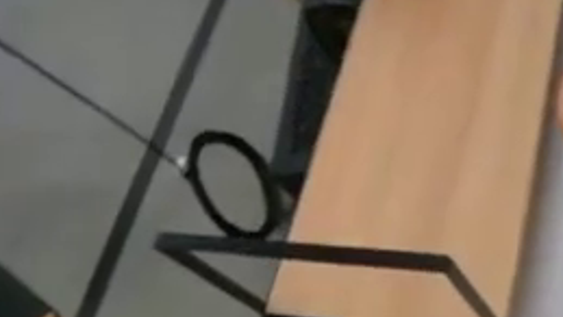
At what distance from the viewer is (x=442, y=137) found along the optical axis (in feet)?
1.857

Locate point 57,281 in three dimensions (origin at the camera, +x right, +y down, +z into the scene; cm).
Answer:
(-59.9, 34.3, 205.6)

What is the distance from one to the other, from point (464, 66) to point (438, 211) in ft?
0.459

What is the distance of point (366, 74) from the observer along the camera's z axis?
0.644 metres

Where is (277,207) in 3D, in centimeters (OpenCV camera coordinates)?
(-0.2, 12.1, 174.4)

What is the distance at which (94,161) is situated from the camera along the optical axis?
2.253 m

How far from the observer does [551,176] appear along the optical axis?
552mm

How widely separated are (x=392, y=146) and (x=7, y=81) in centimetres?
238.4

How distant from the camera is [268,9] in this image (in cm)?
221.9

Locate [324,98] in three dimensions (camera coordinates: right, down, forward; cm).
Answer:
(7.3, -9.1, 111.6)

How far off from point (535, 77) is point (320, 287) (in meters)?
0.242

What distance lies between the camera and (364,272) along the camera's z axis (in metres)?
0.538

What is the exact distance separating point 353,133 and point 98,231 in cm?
158.7

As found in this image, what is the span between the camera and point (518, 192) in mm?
505

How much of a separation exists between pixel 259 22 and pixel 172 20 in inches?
13.96

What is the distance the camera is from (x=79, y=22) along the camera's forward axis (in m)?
2.675

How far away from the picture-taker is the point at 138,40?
8.050 feet

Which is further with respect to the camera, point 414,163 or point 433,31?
point 433,31

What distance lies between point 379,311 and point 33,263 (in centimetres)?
180.9
